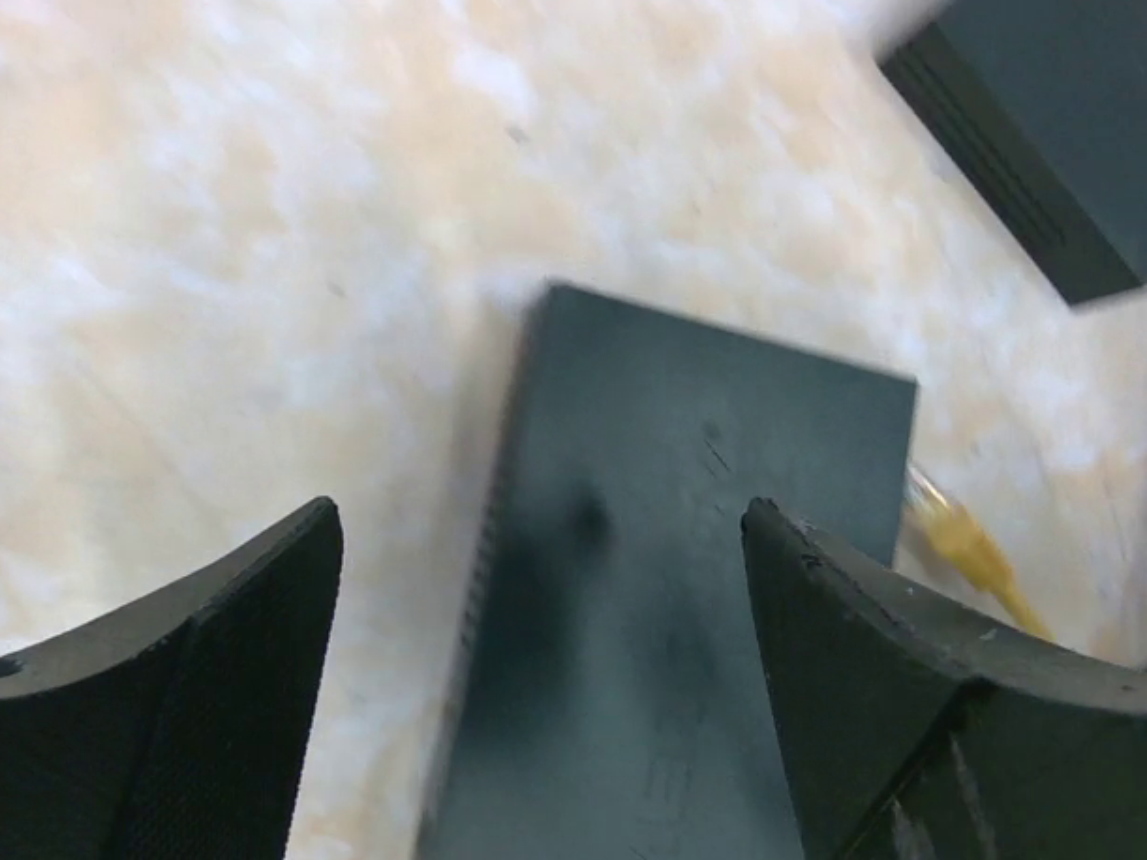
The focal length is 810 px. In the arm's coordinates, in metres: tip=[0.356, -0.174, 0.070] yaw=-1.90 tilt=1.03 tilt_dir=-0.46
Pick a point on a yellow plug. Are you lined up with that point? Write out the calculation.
Yellow plug: pixel (954, 532)
Spot straight below the gripper: (513, 523)
Offset right in the picture ≈ 0.129 m
Offset up in the picture ≈ -0.001 m
Picture right, in the arm's axes = (cos(yaw), sin(yaw)) = (cos(-1.90), sin(-1.90)) = (-0.323, -0.946)
Picture up, in the arm's axes = (-sin(yaw), cos(yaw)) = (0.946, -0.323)
Move = offset right × picture right + offset up × picture up = 0.129 × (-0.323, -0.946) + (-0.001) × (0.946, -0.323) = (-0.043, -0.122) m
Target = tip + move = (0.356, -0.174) + (-0.043, -0.122) = (0.313, -0.296) m
Distance to move = √((-0.043)² + (-0.122)²) = 0.129 m
Lined up (within 0.02 m)? 0.129 ≥ 0.02, so no
